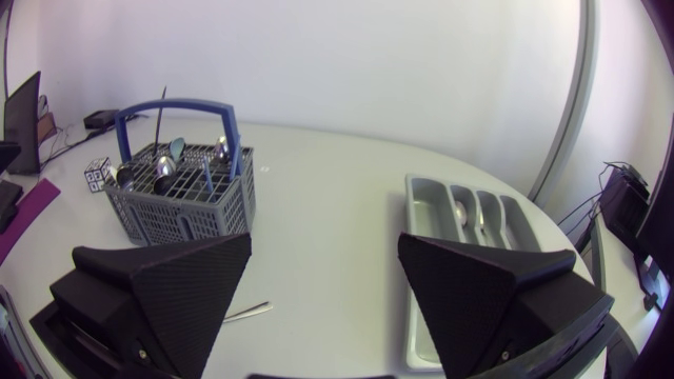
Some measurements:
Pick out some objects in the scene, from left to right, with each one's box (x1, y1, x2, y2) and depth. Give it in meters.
1. metal spoon: [113, 165, 134, 191]; 0.227 m
2. metal spoon: [156, 156, 177, 177]; 0.251 m
3. metal spoon: [214, 136, 229, 162]; 0.327 m
4. silver utensil handle: [223, 301, 273, 323]; 0.264 m
5. gray cutlery tray: [405, 175, 540, 252]; 0.393 m
6. metal spoon: [455, 201, 468, 227]; 0.418 m

